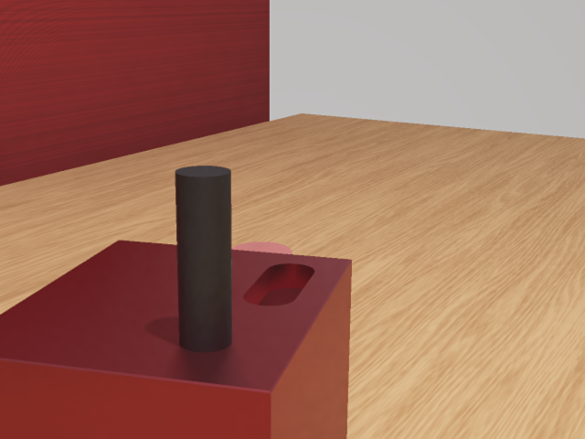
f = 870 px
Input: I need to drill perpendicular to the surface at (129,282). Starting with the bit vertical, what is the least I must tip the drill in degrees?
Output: around 0 degrees
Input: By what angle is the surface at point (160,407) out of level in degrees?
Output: around 90 degrees
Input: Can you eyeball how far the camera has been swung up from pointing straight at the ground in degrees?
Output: around 75 degrees
